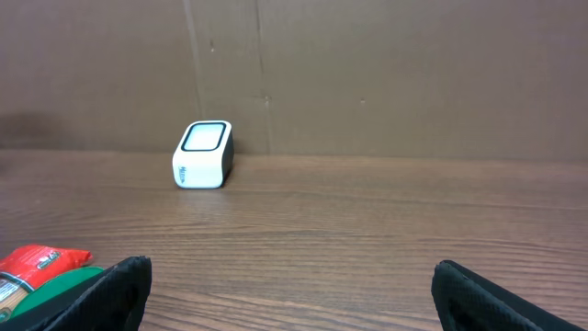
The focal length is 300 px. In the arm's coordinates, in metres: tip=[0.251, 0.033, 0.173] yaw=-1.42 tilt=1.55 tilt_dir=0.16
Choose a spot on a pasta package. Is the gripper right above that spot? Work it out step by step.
Pasta package: at (38, 262)
Where the gripper would land: below the image
Offset right in the image ≈ -0.285 m
Offset up in the image ≈ 0.170 m
Image right, in the arm's axes = (cos(yaw), sin(yaw)) = (cos(-1.42), sin(-1.42)) = (0.150, -0.989)
Image up, in the arm's axes = (-sin(yaw), cos(yaw)) = (0.989, 0.150)
Move = offset right · image right + offset up · image up = -0.285 · (0.150, -0.989) + 0.170 · (0.989, 0.150) = (0.125, 0.307) m
Goal = tip + move = (0.251, 0.033) + (0.125, 0.307) = (0.376, 0.340) m
Length of the move = √(0.125² + 0.307²) = 0.331 m
Lined up (within 0.02 m)? 0.331 ≥ 0.02, so no
